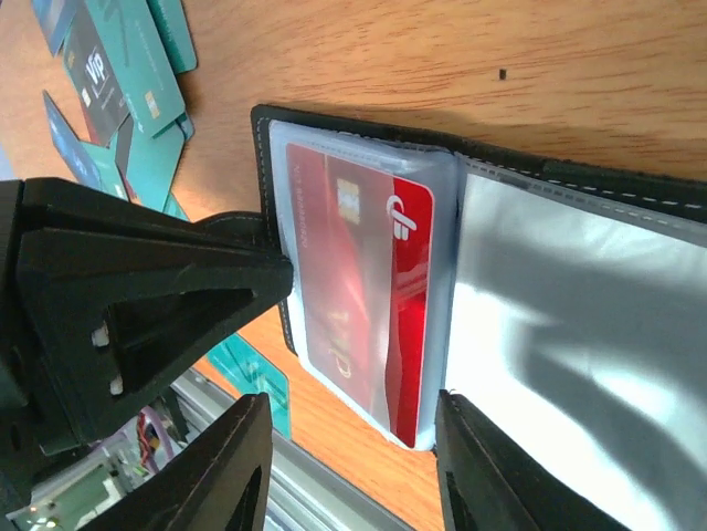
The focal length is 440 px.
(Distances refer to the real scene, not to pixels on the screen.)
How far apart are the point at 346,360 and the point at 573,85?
0.328ft

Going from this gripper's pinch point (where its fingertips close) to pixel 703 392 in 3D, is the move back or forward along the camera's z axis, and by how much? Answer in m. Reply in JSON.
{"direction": "back", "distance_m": 0.023}

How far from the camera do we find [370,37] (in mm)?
104

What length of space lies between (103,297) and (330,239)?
0.061 m

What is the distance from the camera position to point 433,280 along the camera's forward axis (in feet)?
0.336

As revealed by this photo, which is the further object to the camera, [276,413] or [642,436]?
[276,413]

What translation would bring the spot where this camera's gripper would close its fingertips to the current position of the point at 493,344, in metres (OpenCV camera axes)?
(0.033, -0.014, 0.007)

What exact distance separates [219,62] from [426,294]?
11.0 cm

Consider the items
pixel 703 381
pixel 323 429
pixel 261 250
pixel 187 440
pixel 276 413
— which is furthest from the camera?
pixel 187 440

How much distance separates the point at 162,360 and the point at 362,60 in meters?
0.109

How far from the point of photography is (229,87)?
152 mm

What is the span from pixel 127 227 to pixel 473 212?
0.098 m

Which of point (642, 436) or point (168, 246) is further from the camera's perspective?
point (168, 246)

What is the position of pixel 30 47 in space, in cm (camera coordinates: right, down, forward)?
(-21.7, -14.6, 29.2)

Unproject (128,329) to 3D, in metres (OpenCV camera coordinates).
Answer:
(-0.075, 0.023, 0.147)

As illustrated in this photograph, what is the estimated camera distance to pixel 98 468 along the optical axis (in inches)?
49.65

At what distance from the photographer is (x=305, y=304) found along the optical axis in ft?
0.499

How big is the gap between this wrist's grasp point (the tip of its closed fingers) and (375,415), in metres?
0.049

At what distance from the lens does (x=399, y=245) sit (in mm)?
103

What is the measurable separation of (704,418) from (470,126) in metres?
0.070

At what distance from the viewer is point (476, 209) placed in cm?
9.3

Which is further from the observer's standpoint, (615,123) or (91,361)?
(91,361)

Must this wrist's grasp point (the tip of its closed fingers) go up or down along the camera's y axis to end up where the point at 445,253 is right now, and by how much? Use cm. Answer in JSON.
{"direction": "up", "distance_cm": 3.6}

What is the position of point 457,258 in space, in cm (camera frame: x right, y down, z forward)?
(2.5, -0.1, 10.1)

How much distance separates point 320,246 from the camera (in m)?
0.131

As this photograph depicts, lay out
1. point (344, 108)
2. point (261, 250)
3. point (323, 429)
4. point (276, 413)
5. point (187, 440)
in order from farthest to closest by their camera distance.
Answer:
1. point (187, 440)
2. point (276, 413)
3. point (323, 429)
4. point (261, 250)
5. point (344, 108)

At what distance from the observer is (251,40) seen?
0.440ft
